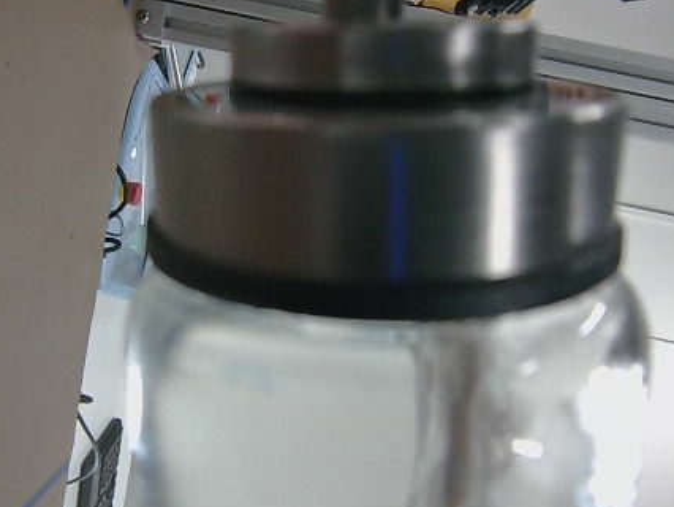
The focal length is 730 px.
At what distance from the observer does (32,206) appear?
457 millimetres

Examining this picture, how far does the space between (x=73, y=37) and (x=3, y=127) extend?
100mm

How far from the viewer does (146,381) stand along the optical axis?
0.320 meters

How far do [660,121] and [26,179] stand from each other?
46.7 centimetres

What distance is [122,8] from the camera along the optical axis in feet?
1.765

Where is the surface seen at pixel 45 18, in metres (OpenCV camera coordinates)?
(-0.171, -0.138, 0.417)

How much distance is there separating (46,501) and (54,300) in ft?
0.662

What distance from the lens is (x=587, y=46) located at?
1.901 ft

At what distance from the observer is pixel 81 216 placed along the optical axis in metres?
0.551

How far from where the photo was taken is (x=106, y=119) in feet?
1.839

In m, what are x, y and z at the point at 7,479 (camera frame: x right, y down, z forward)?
(-0.235, 0.161, 0.512)

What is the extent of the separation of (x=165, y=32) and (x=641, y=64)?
370 millimetres

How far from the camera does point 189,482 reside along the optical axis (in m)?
0.273

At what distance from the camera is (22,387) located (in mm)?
506

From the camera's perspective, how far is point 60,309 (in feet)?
1.807

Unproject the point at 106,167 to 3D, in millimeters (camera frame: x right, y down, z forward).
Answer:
(-188, -70, 585)
